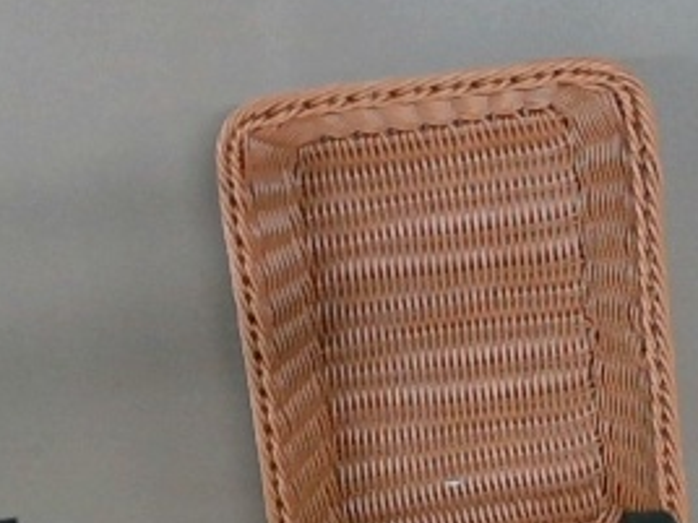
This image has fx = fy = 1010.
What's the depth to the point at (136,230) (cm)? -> 64.4 centimeters
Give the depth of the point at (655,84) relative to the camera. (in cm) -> 59.4 centimeters
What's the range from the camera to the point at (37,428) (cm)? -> 68.1 centimeters
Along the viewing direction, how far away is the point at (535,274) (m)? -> 0.624 meters
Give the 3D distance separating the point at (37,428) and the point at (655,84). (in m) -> 0.452 meters
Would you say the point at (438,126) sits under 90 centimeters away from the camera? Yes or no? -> yes
